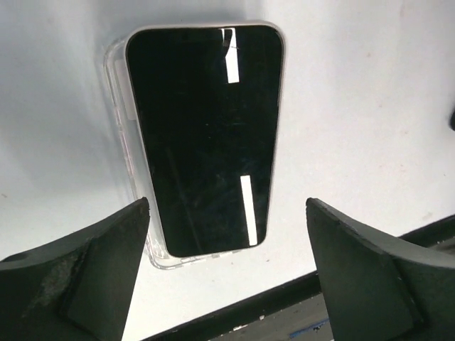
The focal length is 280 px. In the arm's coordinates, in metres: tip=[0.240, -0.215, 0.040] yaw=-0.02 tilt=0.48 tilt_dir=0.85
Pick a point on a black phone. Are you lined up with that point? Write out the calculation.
Black phone: pixel (206, 82)
Going straight down, the gripper lands at: (217, 189)
Offset right in the picture ≈ -0.004 m
Offset up in the picture ≈ 0.063 m
Picture right, in the arm's axes = (cos(yaw), sin(yaw)) = (cos(-0.02), sin(-0.02)) = (1.000, -0.020)
Picture up, in the arm's axes = (-sin(yaw), cos(yaw)) = (0.020, 1.000)
Move = offset right × picture right + offset up × picture up = -0.004 × (1.000, -0.020) + 0.063 × (0.020, 1.000) = (-0.003, 0.063) m
Goal = tip + move = (0.240, -0.215) + (-0.003, 0.063) = (0.237, -0.152) m
Length of the move = √((-0.003)² + 0.063²) = 0.063 m
Lined up (within 0.02 m)? 0.063 ≥ 0.02, so no
